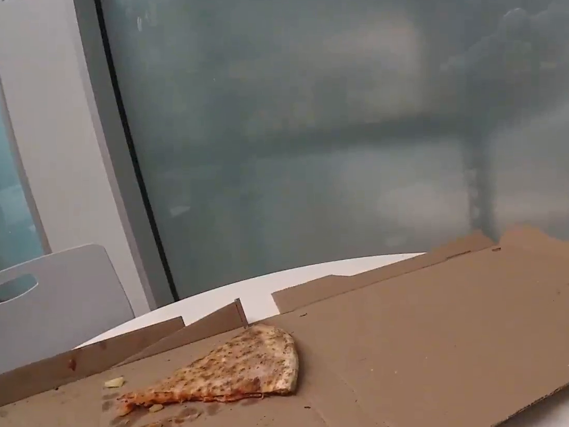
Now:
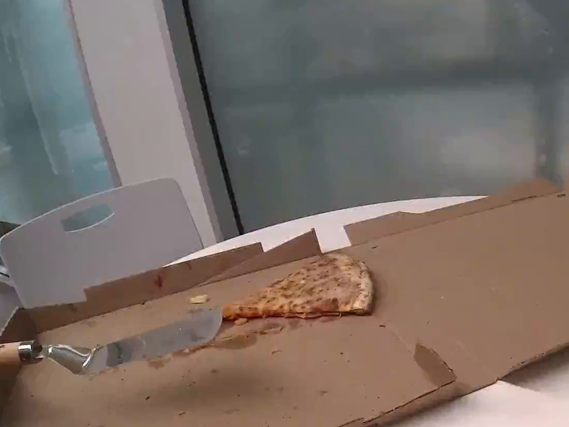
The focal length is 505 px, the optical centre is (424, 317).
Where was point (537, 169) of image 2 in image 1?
[471, 223]
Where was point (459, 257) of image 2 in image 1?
[392, 322]
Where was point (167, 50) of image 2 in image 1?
[93, 112]
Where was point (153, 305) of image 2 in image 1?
[68, 389]
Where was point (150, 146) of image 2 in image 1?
[79, 210]
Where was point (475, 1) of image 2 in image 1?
[400, 58]
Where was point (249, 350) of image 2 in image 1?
out of view
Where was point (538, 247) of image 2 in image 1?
[473, 307]
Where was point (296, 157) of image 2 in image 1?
[229, 217]
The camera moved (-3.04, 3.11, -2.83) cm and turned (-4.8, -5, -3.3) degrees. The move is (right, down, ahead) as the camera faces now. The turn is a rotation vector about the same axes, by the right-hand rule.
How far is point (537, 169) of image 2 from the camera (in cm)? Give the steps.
In image 1: (471, 223)
Lens distortion: small
Without the rotation = (471, 223) rotated by (4.8, 5, 3.3) degrees = (524, 181)
Parallax in x = 524 - 537 = -13 px
Pixels from centre = 524 - 424 = 100 px
Depth = (focal length * move right - pixels from centre * move ahead) / parallax = (505 * (-3.04) - 100 * (-2.83)) / (-13) = (-1535.2 - (-283)) / (-13) = -1252.2 / (-13) = 96.3 cm
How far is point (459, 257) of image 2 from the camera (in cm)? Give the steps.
In image 1: (392, 322)
Lens distortion: small
Without the rotation = (392, 322) rotated by (4.8, 5, 3.3) degrees = (437, 279)
Parallax in x = 437 - 459 = -22 px
Pixels from centre = 437 - 424 = 13 px
Depth = (focal length * move right - pixels from centre * move ahead) / parallax = (505 * (-3.04) - 13 * (-2.83)) / (-22) = (-1535.2 - (-36.79)) / (-22) = -1498.41 / (-22) = 68.1 cm
